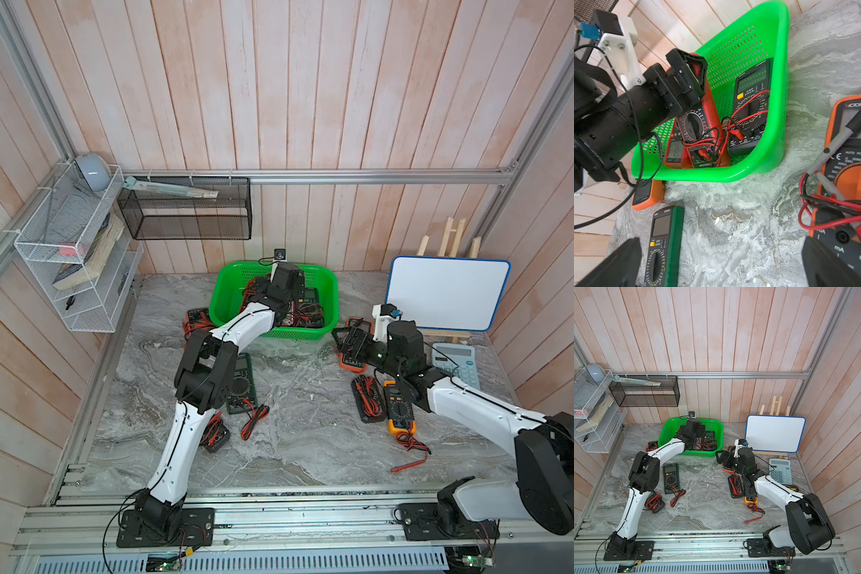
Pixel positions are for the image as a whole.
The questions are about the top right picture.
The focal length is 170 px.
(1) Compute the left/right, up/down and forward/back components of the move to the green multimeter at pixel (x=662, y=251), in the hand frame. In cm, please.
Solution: 12.2 left, 23.4 down, 16.0 forward
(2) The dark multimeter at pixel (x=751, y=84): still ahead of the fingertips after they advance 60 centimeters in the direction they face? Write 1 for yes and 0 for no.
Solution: 0
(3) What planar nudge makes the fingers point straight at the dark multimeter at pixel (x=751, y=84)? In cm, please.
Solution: 4.8 right, 4.5 up
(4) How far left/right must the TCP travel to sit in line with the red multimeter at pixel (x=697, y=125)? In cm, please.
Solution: 4.7 left
